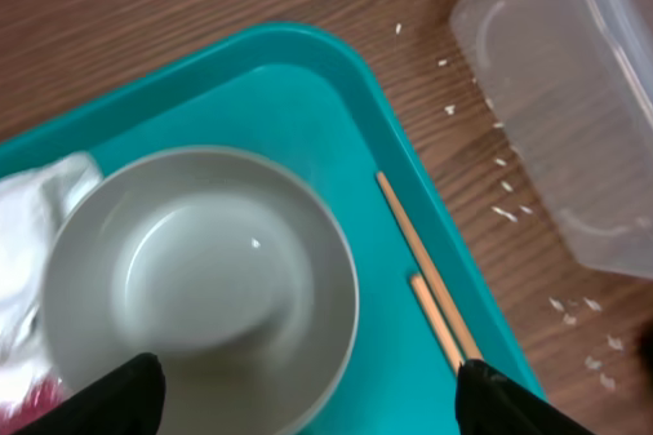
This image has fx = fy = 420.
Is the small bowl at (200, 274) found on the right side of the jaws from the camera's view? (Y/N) N
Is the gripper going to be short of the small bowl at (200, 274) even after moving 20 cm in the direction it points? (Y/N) N
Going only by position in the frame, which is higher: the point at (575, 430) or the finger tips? the finger tips
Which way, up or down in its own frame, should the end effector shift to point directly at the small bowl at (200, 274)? down
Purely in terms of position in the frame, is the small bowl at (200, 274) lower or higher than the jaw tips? higher
